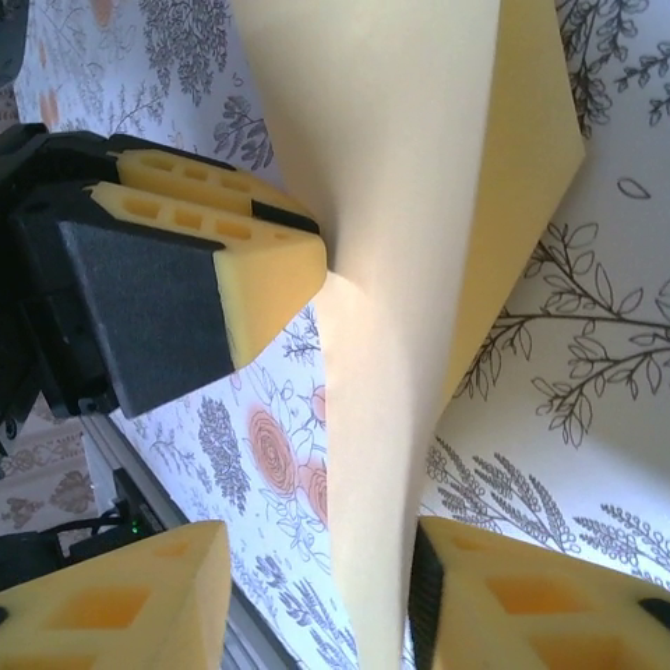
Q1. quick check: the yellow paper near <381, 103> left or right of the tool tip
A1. Right

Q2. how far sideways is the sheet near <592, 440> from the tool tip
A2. Right by 53 mm

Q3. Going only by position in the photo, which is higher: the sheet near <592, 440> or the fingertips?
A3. The sheet near <592, 440>

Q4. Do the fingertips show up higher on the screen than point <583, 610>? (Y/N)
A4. Y

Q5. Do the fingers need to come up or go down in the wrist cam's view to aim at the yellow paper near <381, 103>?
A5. Up

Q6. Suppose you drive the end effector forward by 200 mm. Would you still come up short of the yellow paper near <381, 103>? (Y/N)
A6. N

